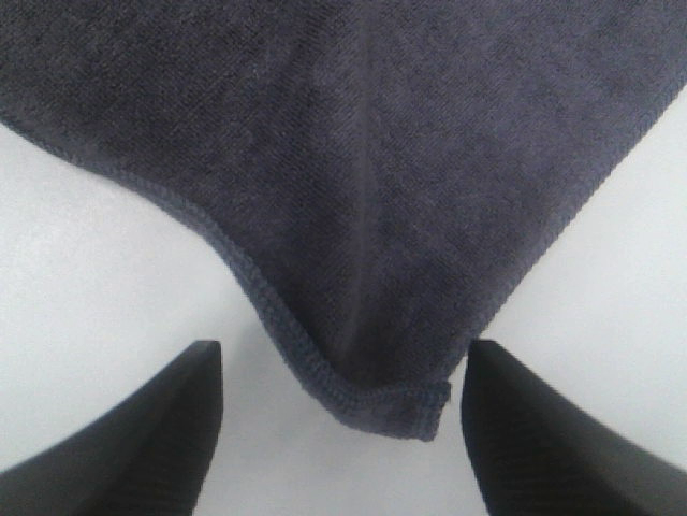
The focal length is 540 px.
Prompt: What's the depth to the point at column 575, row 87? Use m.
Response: It's 0.186 m away.

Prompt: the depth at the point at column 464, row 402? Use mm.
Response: That's 122 mm.

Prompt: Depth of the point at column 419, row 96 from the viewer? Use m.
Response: 0.170 m.

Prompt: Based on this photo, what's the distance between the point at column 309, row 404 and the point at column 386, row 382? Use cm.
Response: It comes to 2.4 cm.

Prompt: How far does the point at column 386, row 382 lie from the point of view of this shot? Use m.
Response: Close to 0.158 m.

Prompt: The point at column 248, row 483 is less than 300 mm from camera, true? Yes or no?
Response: Yes

